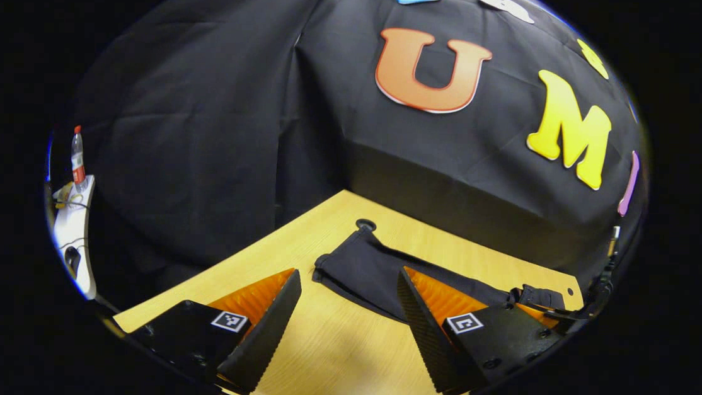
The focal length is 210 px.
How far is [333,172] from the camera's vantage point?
0.668 metres

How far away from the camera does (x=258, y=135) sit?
55.7 centimetres

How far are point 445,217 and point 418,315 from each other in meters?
0.520

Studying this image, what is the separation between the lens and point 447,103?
1.381 feet

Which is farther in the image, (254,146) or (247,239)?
(247,239)

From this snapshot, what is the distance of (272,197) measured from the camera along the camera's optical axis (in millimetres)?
699

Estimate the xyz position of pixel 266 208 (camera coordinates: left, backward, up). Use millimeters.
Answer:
(313, -704, -49)

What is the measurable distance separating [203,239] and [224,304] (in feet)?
2.303

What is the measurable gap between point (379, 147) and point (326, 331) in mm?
493

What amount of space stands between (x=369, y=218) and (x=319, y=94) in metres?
0.451

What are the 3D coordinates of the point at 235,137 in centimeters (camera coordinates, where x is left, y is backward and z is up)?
(34.6, -50.5, 20.1)

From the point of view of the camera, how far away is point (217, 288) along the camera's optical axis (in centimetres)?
24.5

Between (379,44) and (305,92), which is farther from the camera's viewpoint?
(305,92)

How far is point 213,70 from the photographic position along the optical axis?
34.4cm

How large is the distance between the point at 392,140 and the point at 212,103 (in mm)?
521

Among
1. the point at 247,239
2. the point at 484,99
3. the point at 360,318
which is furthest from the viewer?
the point at 247,239

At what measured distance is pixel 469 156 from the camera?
44.6cm

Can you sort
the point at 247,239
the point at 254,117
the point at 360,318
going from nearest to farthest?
1. the point at 360,318
2. the point at 254,117
3. the point at 247,239

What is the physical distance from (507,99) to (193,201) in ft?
3.223

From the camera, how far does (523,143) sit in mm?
366

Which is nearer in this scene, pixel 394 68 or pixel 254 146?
pixel 394 68

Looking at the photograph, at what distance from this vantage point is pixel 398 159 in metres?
0.521

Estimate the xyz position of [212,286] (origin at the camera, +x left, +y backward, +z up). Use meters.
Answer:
(0.228, -0.243, -0.167)
